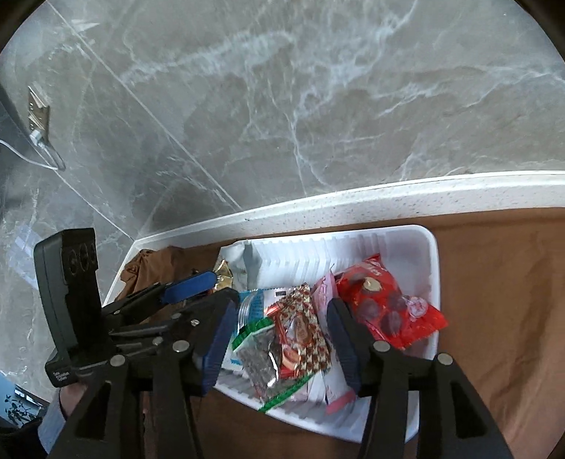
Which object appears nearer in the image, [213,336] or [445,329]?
[213,336]

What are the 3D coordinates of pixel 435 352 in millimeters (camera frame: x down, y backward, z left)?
(93, -126, -120)

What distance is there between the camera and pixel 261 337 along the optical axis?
0.602 feet

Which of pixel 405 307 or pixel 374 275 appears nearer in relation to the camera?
pixel 405 307

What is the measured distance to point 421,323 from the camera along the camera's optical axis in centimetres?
13.5

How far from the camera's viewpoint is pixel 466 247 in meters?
0.174

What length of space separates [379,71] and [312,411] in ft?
0.931

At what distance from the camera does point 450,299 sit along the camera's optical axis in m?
0.160

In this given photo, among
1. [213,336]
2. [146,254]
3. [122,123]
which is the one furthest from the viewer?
[146,254]

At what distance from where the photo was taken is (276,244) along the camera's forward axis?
29.8 centimetres

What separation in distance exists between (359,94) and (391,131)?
4.4 cm

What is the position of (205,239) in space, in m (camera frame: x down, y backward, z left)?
(0.018, -0.399, 0.141)

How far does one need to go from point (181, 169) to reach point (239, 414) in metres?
0.319

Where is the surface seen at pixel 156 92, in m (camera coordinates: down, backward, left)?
(-0.148, -0.179, 0.131)

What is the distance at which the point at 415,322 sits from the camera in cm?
13.7

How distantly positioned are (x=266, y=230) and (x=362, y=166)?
162 mm

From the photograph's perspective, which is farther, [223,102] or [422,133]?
[223,102]

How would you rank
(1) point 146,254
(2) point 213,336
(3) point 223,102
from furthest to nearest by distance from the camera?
(1) point 146,254, (3) point 223,102, (2) point 213,336

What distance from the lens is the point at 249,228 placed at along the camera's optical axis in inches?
12.80

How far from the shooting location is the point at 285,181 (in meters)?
0.254

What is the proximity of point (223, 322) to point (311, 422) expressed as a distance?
134 millimetres

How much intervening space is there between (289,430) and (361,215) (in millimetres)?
243

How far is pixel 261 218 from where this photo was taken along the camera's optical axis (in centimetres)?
29.9
